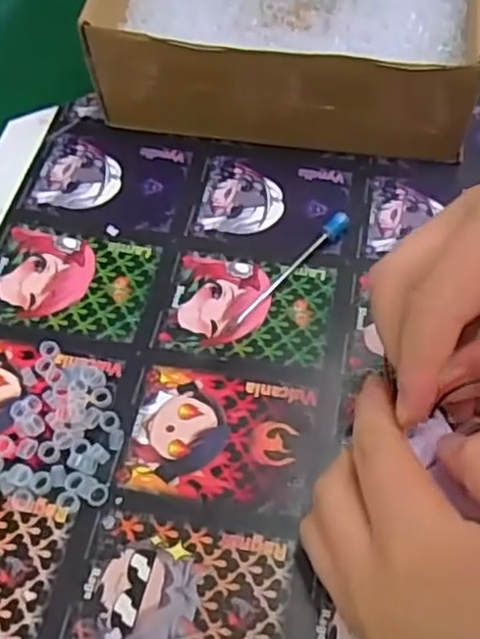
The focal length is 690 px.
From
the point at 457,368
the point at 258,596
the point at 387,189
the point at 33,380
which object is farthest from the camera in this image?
the point at 387,189

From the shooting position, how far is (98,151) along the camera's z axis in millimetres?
394

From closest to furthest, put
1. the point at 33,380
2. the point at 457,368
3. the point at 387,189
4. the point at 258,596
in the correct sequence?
the point at 457,368
the point at 258,596
the point at 33,380
the point at 387,189

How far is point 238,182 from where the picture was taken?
380 millimetres

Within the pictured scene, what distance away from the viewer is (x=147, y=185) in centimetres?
38.3

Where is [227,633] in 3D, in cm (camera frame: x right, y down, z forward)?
(-0.4, 11.9, 27.3)

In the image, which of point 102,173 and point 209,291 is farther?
point 102,173

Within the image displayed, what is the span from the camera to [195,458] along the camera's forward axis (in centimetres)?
30.7

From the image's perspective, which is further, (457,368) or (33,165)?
(33,165)

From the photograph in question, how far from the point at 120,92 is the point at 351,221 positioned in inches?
5.72

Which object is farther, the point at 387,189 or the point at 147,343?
the point at 387,189

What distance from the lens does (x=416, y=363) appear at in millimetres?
233

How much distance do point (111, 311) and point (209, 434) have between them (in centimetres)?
8.2

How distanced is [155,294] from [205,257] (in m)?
0.032

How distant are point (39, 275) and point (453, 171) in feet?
0.757

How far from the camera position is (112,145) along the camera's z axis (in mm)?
398

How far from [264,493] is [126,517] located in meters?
0.058

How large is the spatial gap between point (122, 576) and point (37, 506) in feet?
0.155

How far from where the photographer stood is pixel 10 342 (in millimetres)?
339

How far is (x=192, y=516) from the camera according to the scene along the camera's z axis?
29.5cm

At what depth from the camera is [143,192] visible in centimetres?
38.2

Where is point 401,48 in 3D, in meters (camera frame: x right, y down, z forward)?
(0.092, -0.154, 0.373)

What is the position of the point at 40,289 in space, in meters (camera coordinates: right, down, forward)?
(-0.099, -0.016, 0.353)
